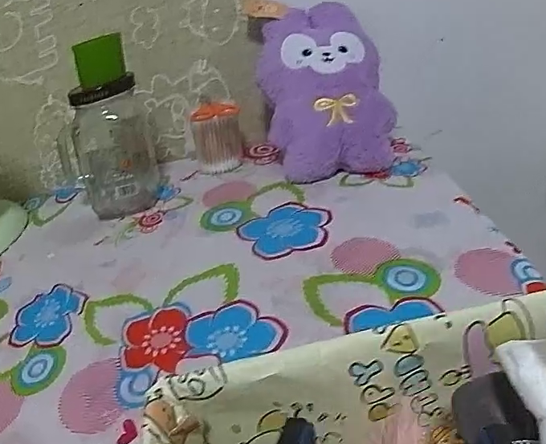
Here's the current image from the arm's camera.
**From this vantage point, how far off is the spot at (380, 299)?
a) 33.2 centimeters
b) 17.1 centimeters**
a) 33.2 centimeters

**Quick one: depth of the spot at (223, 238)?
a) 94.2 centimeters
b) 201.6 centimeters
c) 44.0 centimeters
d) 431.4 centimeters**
c) 44.0 centimeters

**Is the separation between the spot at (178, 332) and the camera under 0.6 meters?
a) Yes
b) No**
a) Yes

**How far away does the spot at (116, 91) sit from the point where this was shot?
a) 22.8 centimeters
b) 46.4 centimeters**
b) 46.4 centimeters

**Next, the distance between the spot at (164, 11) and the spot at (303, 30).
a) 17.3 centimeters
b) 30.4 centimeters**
a) 17.3 centimeters

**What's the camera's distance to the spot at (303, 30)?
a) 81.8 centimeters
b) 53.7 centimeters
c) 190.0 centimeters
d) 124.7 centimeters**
b) 53.7 centimeters

